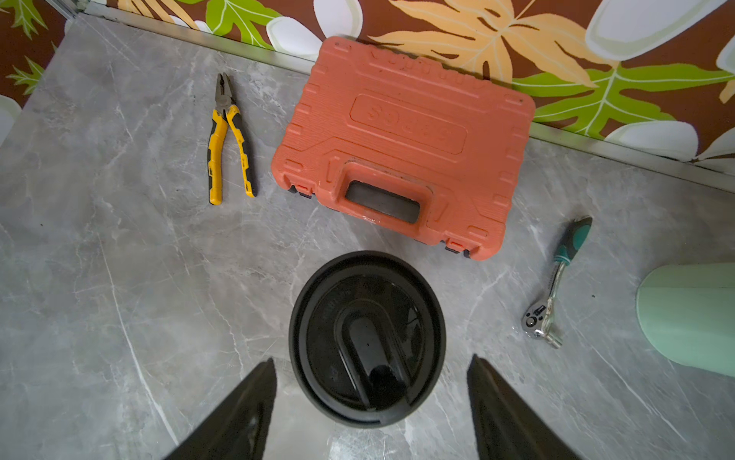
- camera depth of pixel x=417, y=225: 28.7 centimeters
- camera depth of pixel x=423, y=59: 30.8 centimeters
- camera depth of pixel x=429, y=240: 28.3 centimeters
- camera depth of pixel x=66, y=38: 40.0 centimeters
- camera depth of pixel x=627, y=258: 31.5 centimeters
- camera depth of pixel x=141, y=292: 32.4 centimeters
